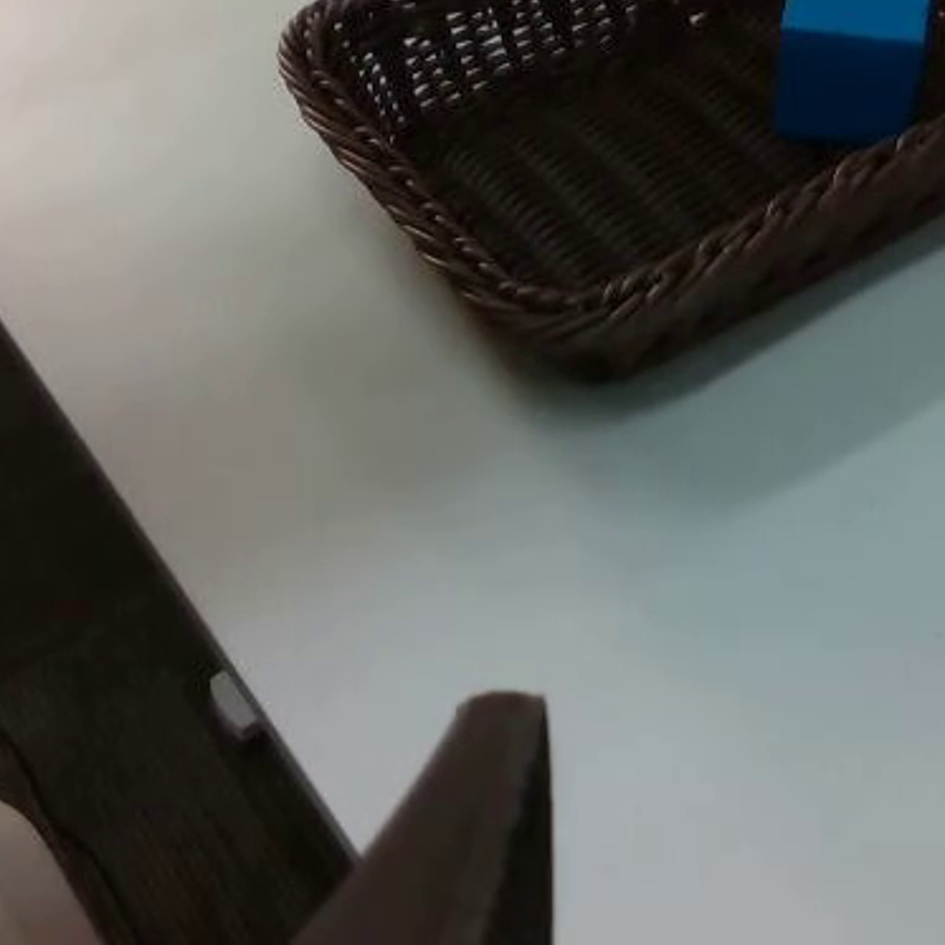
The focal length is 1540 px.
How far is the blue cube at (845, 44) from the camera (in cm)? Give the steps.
Actual size ≈ 4.9 cm
Edges: (782, 38), (923, 53)
Size in pixels = sqrt((923 - 782)^2 + (53 - 38)^2) = 142 px
Distance = focal length * actual size / size in pixels = 1540 * 4.9 / 142 = 53.1 cm
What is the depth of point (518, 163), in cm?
58.0
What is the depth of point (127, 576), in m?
1.409
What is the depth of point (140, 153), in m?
0.600
